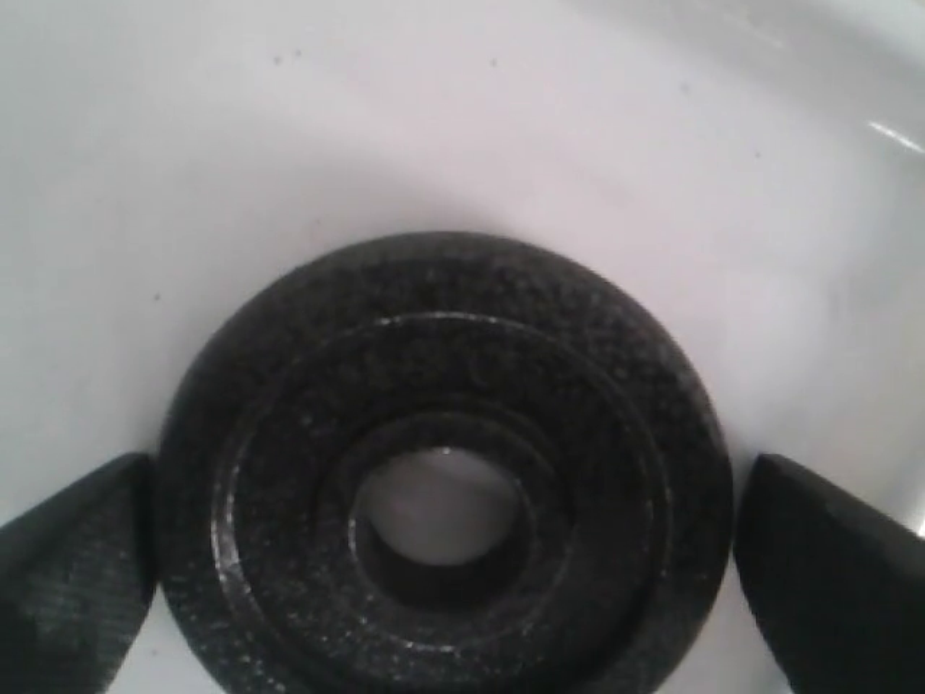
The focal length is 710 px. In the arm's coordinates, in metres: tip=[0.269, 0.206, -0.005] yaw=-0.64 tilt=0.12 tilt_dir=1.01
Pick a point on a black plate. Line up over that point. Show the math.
Black plate: at (578, 433)
Going straight down, the gripper lands at: (457, 506)
Offset right in the picture ≈ 0.017 m
Offset up in the picture ≈ 0.019 m
Picture right, in the arm's axes = (cos(yaw), sin(yaw)) = (cos(-0.64), sin(-0.64)) = (0.802, -0.597)
Picture up, in the arm's axes = (-sin(yaw), cos(yaw)) = (0.597, 0.802)
Move = offset right × picture right + offset up × picture up = 0.017 × (0.802, -0.597) + 0.019 × (0.597, 0.802) = (0.025, 0.005) m
New position = tip + move = (0.269, 0.206) + (0.025, 0.005) = (0.294, 0.211) m
Distance to move = √(0.025² + 0.005²) = 0.025 m
Lined up to begin with (within 0.02 m)? 0.025 ≥ 0.02, so no
